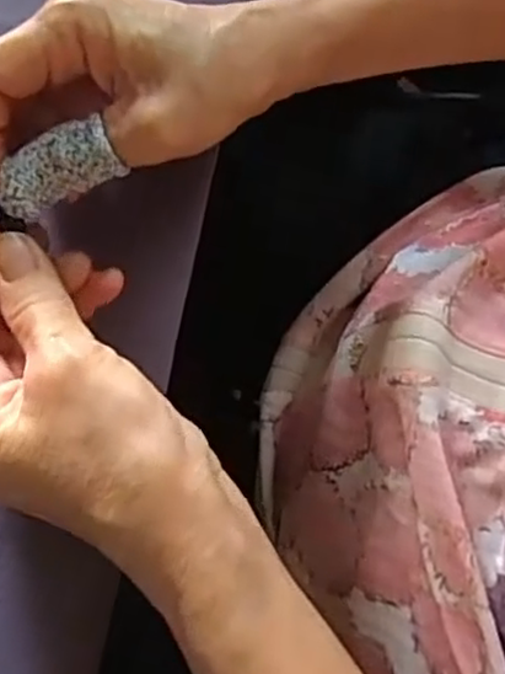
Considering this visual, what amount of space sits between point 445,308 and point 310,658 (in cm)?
12.2

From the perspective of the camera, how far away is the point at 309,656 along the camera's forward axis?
253mm

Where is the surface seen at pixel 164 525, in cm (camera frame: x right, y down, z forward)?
(-2.5, 4.9, 23.5)

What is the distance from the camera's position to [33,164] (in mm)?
253

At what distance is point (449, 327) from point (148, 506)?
5.17 inches

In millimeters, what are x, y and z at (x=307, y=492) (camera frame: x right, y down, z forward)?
(20, 57, 343)

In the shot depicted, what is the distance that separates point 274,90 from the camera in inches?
10.66

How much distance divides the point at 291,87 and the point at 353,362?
111 millimetres

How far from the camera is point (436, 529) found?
284mm

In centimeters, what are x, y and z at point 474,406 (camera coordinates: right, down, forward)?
(7.5, 2.0, 29.6)

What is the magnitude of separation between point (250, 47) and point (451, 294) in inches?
4.58

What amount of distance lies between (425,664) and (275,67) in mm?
202

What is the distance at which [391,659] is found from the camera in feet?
1.022

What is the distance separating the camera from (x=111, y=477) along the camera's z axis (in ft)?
0.763

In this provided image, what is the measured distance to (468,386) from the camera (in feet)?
0.981

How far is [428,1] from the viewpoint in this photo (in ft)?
0.920

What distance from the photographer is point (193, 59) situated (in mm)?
247
